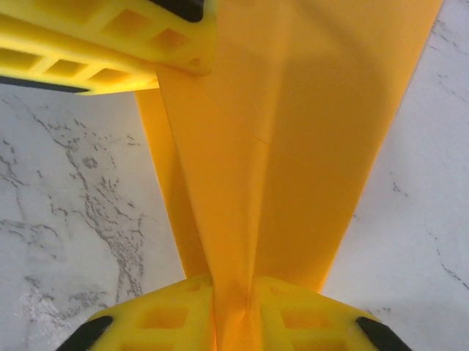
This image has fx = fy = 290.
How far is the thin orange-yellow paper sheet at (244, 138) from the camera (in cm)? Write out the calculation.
Actual size ≈ 9.2 cm
Edge pixels: (137, 93), (362, 188)
Size in pixels = √((362 - 137)² + (188 - 93)²) = 244 px
Depth = focal length × actual size / size in pixels = 290 × 9.2 / 244 = 10.9 cm
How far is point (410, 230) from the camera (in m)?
0.10
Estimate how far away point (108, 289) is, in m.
0.10
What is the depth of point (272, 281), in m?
0.08
